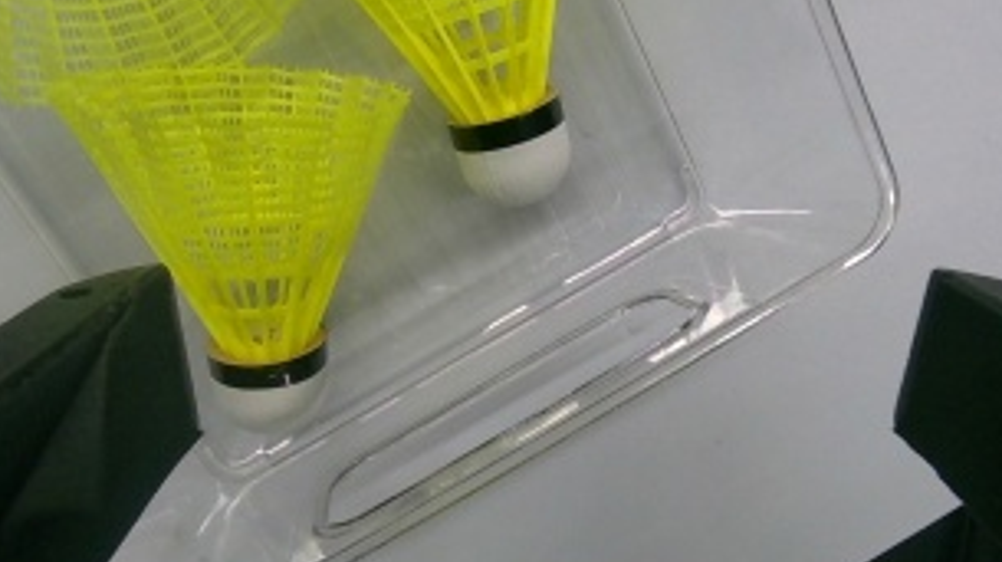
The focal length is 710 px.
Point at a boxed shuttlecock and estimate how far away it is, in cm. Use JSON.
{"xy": [491, 162], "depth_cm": 15.6}
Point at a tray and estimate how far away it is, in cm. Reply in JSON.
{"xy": [514, 313], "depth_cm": 19.3}
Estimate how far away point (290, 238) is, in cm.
14.2
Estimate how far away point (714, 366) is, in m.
0.208
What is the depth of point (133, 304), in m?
0.076
